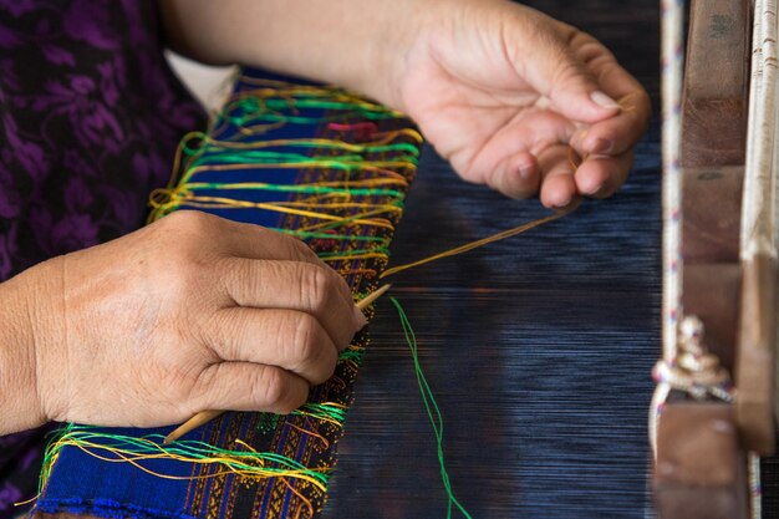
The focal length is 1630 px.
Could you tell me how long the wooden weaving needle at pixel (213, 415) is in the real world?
Around 13.5cm, longest side.
